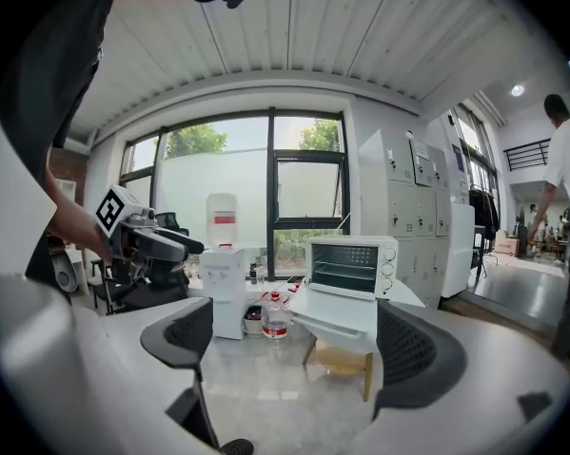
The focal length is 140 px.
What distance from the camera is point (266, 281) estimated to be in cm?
167.7

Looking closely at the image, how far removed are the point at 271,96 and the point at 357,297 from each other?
2.150 metres

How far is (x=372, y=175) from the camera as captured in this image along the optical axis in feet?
3.705

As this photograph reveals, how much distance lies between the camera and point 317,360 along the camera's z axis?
2.850 ft

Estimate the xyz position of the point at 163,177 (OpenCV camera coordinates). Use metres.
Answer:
(-1.796, -0.746, 1.717)

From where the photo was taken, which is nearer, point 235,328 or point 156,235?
point 156,235

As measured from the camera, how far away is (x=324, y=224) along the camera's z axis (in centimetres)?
166.5

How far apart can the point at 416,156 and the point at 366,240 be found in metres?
1.117

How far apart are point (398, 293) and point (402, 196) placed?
2.584ft

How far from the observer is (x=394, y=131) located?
93.2 cm

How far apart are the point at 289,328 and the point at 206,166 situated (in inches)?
82.51

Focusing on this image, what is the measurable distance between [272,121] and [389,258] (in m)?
1.977

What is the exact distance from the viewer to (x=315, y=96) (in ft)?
4.523

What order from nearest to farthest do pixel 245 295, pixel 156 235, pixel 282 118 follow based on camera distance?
pixel 156 235 < pixel 245 295 < pixel 282 118

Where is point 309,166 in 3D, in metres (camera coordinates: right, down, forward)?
(0.312, -0.779, 1.747)

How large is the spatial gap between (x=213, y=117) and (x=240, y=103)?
479 millimetres

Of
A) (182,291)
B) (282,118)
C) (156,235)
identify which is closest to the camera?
(156,235)

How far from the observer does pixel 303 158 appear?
1.662m

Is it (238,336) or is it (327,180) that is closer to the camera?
(238,336)

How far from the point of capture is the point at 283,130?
66.94 inches

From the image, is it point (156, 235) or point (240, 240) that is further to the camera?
point (240, 240)

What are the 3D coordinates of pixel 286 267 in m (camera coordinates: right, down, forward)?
(0.023, 0.504, 1.776)

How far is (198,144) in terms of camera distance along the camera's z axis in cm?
171.2
